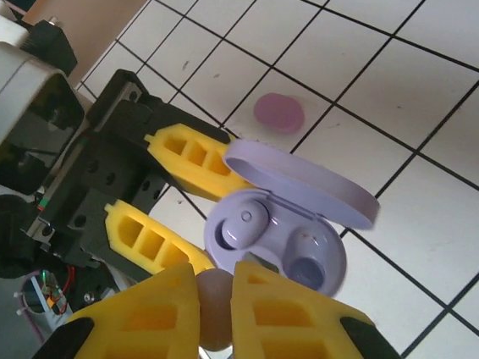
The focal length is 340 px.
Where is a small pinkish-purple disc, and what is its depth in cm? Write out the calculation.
Position in the image: (278, 112)
Opposite edges: (254, 107), (305, 119)
Size in pixels = sqrt((305 - 254)**2 + (119 - 107)**2) = 52 px
Physical size ~ 6.1 cm
Distance from the camera = focal length * physical size / size in pixels = 340 * 6.1 / 52 = 39.9 cm
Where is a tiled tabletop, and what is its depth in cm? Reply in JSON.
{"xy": [378, 29], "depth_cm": 38.6}
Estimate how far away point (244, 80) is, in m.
0.450
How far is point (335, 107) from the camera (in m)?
0.379
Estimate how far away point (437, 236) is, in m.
0.297
